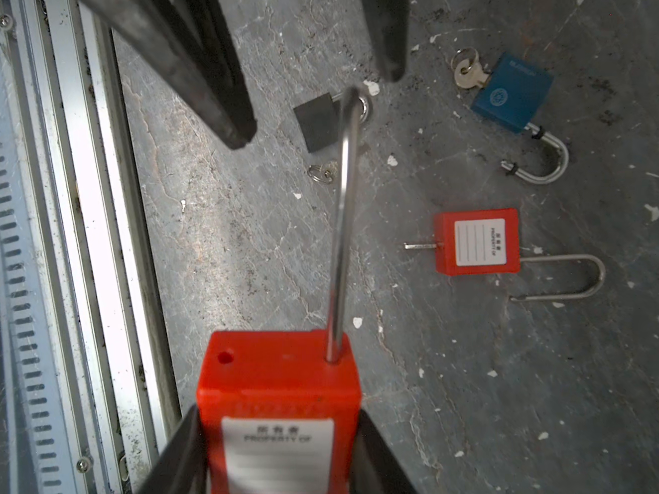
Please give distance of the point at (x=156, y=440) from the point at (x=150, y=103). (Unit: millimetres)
Around 259 millimetres.
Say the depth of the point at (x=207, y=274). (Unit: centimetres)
Roughly 25.3 centimetres.
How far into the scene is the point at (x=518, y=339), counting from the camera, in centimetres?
Close to 25.9 centimetres.
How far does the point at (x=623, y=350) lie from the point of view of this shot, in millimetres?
Its depth is about 261 millimetres.
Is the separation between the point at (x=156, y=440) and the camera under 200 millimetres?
Nope.
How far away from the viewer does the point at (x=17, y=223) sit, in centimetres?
About 24.5 centimetres.
